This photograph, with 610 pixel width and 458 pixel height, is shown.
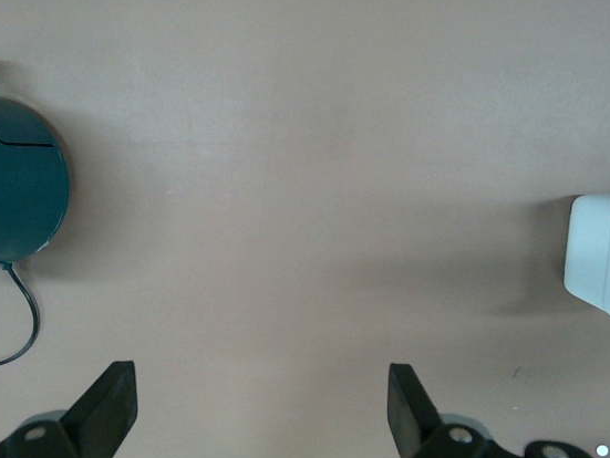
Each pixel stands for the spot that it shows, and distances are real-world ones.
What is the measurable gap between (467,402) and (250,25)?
2.041 feet

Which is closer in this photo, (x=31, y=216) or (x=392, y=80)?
(x=31, y=216)

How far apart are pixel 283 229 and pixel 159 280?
0.641 feet

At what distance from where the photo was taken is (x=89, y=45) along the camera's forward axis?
1.836ft

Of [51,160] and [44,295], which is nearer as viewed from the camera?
[51,160]

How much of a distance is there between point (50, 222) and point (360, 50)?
1.541 ft

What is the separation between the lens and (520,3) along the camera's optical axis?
0.558m

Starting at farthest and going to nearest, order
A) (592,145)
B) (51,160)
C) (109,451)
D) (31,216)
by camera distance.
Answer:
(592,145)
(51,160)
(31,216)
(109,451)

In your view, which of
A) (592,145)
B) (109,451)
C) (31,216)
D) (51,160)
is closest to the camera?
(109,451)

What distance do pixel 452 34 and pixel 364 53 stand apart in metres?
0.116

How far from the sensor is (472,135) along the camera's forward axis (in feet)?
1.920

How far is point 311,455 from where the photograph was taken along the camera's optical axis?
26.16 inches

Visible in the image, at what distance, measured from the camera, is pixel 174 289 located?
617 millimetres

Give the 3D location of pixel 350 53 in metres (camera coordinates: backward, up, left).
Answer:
(-0.565, 0.231, -0.059)

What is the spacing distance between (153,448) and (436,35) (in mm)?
731

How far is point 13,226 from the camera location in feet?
1.569

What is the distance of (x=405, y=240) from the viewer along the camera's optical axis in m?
0.608

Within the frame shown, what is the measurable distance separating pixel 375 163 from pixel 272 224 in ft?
0.540

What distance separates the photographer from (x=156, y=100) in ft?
1.879

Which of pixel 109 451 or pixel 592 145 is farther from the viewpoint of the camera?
pixel 592 145

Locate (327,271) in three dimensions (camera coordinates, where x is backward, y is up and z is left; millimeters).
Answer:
(-615, -61, -31)

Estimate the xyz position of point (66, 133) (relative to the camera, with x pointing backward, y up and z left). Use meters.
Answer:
(-0.578, 0.133, 0.329)

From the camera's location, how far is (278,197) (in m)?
0.597
